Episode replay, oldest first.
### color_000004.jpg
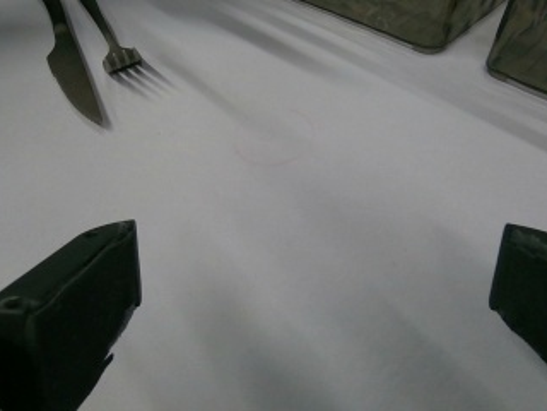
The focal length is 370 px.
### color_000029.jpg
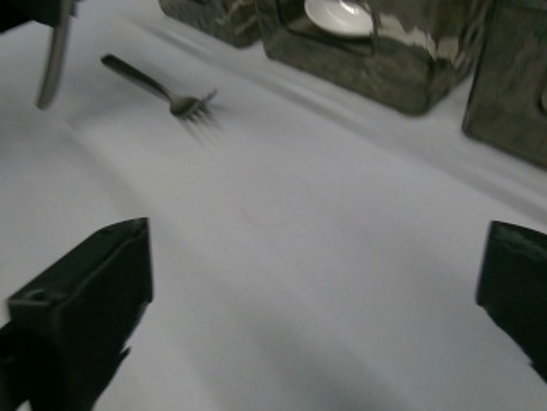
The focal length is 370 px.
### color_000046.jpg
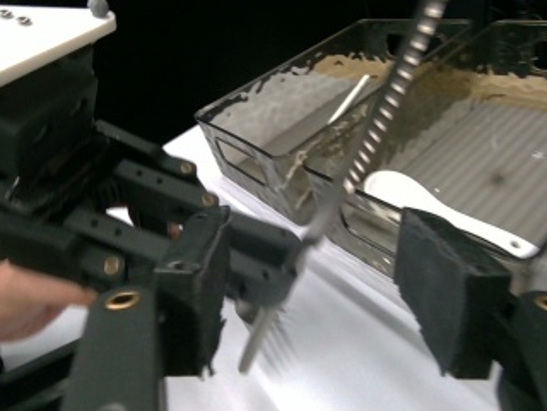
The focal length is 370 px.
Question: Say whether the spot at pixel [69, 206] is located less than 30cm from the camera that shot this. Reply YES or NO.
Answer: YES

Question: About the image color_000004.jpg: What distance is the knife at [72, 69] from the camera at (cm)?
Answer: Around 23.9cm

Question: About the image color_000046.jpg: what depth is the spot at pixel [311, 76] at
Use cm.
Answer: Around 46.0cm

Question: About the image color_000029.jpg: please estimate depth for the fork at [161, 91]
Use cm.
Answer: Around 30.2cm

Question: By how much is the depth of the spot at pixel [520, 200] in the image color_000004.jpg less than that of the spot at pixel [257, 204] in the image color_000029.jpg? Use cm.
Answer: 6.7cm

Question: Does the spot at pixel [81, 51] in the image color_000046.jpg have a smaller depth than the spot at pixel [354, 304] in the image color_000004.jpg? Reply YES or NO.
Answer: NO

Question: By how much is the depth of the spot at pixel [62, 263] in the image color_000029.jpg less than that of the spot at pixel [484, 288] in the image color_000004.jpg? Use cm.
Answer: 5.7cm

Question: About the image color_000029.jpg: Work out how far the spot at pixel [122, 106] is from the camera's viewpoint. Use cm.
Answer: Around 30.2cm

